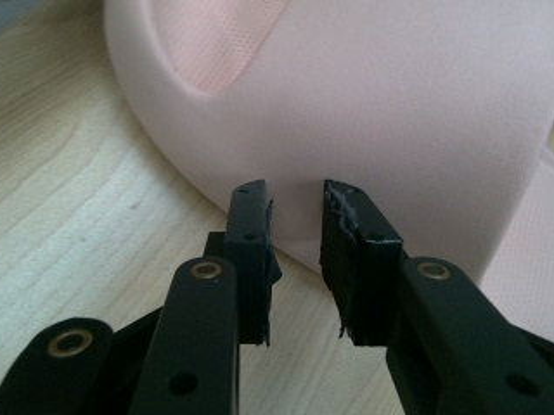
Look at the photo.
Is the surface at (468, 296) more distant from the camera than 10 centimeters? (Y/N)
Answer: N
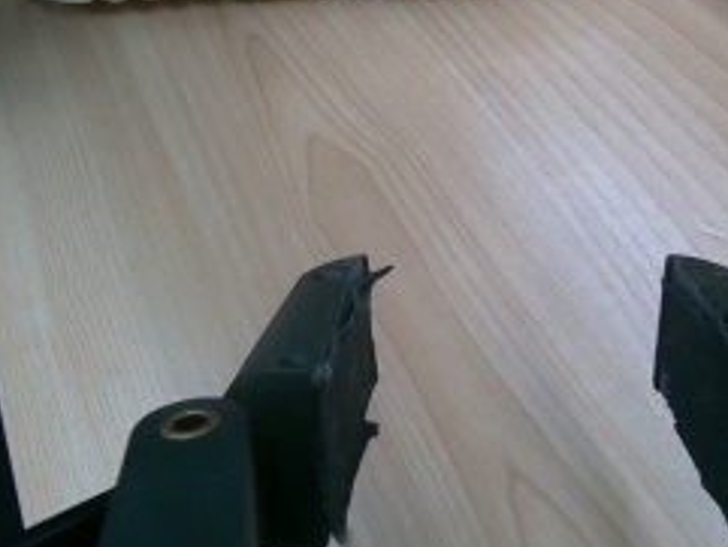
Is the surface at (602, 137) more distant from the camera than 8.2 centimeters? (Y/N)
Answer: Y
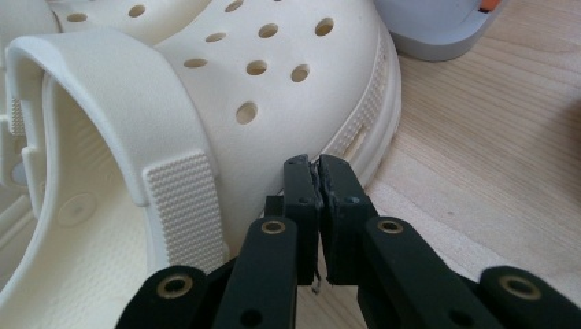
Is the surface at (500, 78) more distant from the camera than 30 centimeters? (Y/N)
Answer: N
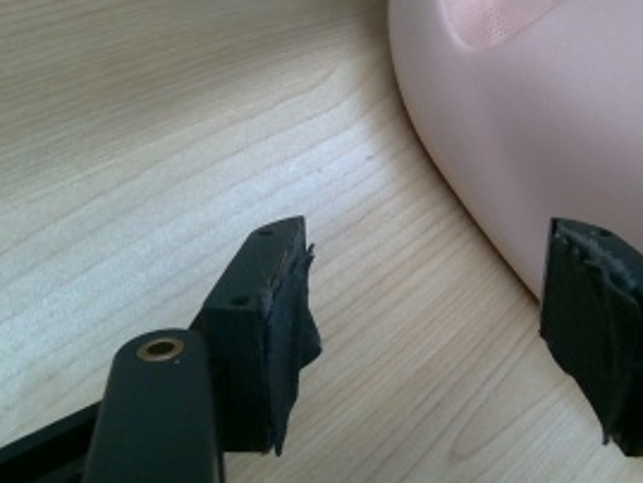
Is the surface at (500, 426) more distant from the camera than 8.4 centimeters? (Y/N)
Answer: Y
